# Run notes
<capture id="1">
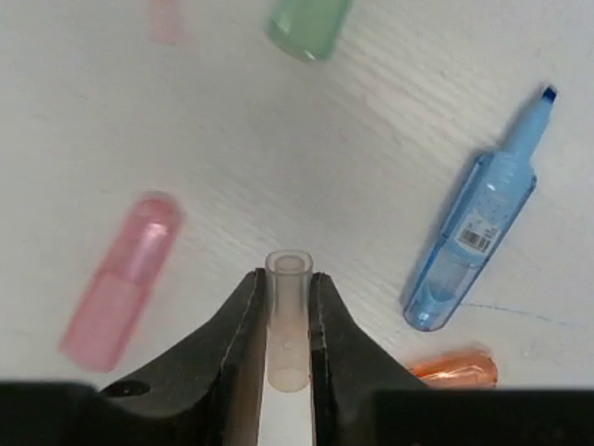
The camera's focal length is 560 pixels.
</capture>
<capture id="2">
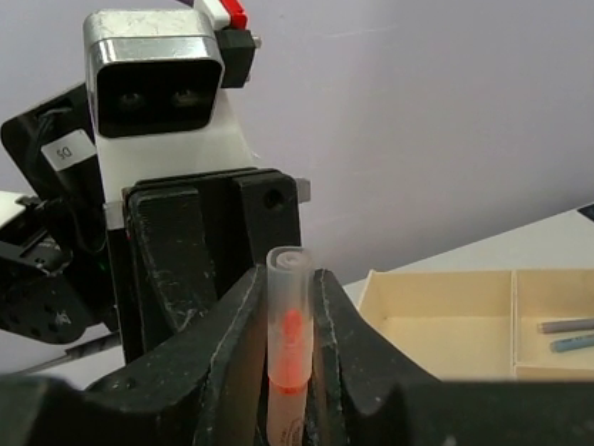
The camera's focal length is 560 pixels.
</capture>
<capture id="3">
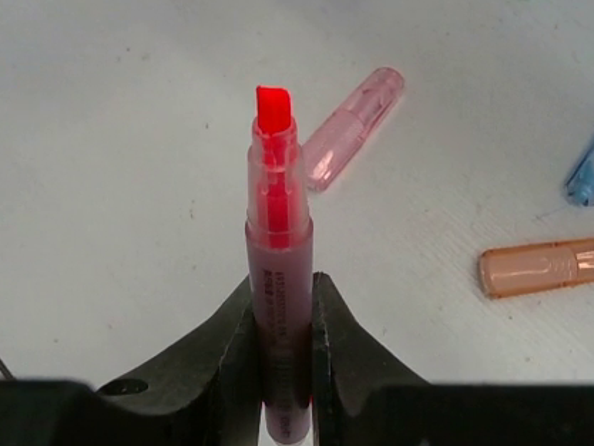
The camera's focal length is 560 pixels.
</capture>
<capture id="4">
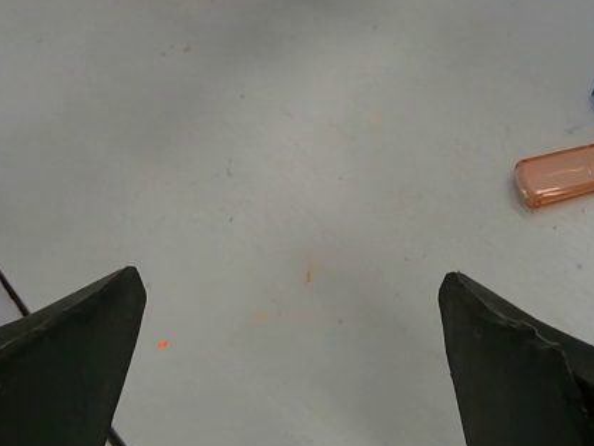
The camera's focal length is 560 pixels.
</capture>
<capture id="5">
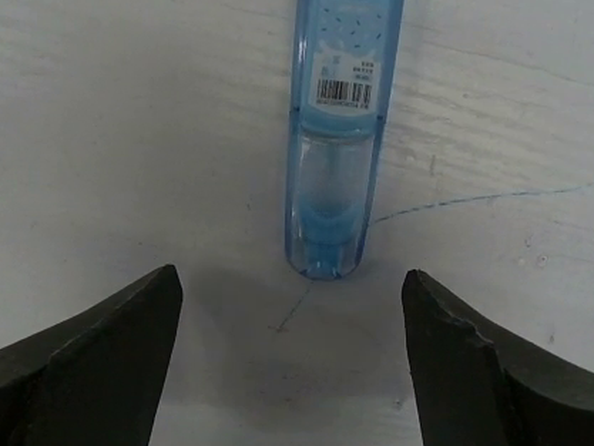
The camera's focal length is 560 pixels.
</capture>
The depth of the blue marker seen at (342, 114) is 5 in.
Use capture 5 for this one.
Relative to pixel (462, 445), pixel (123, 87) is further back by 2 in.
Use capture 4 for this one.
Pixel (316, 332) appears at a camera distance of 12 in.
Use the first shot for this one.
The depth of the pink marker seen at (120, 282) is 10 in.
